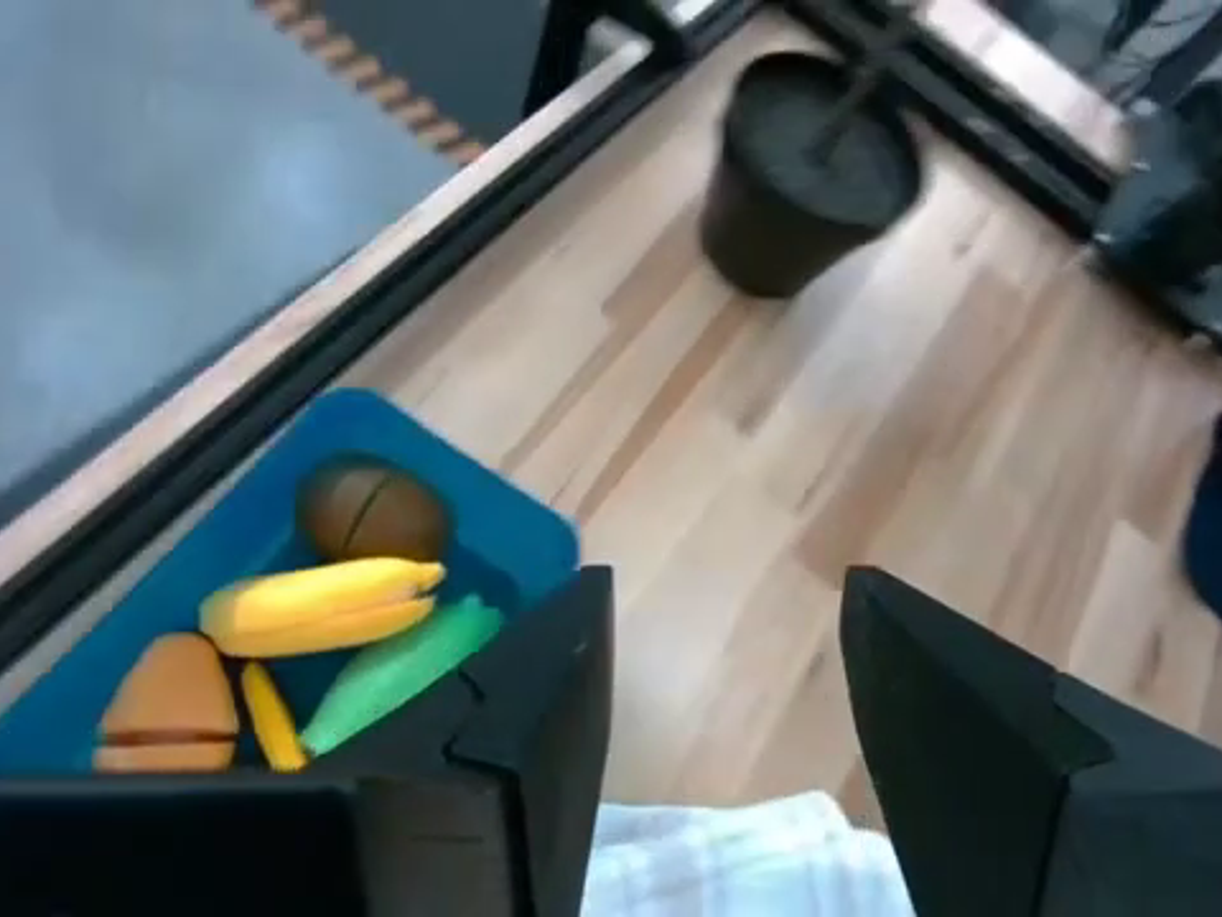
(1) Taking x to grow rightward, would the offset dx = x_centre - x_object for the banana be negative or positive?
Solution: positive
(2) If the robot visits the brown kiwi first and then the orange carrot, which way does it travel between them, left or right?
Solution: left
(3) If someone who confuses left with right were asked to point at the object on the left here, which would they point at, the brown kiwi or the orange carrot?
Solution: the brown kiwi
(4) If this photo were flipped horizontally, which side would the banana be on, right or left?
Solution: right
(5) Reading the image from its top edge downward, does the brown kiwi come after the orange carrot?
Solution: no
